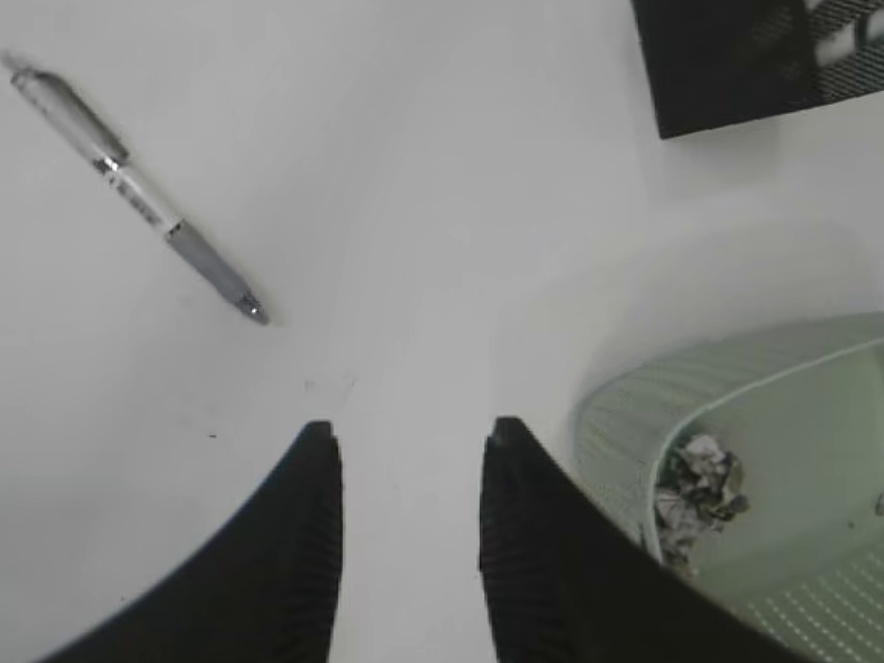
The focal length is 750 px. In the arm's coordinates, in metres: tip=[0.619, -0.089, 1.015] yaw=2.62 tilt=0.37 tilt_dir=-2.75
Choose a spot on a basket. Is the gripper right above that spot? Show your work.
Basket: at (784, 449)
Where the gripper would land: (283, 274)
Gap right in the image ≈ 0.253 m
Gap up in the image ≈ -0.097 m
Image right, in the arm's axes = (cos(yaw), sin(yaw)) = (cos(2.62), sin(2.62)) = (-0.867, 0.498)
Image up, in the arm's axes = (-sin(yaw), cos(yaw)) = (-0.498, -0.867)
Move = gap right * image right + gap up * image up = 0.253 * (-0.867, 0.498) + (-0.097) * (-0.498, -0.867) = (-0.171, 0.210) m
Goal = tip + move = (0.619, -0.089) + (-0.171, 0.210) = (0.448, 0.121) m
Distance to move = sqrt((-0.171)^2 + 0.210^2) = 0.271 m
Lined up (within 0.02 m)? 0.271 >= 0.02, so no
